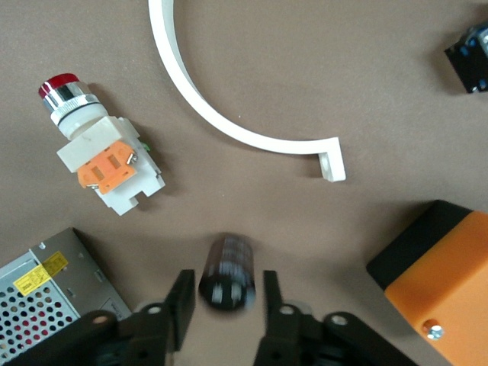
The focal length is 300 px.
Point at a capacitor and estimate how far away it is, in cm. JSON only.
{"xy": [226, 268], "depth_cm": 14.8}
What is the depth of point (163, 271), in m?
0.205
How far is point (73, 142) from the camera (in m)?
0.161
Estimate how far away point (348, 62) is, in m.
0.180
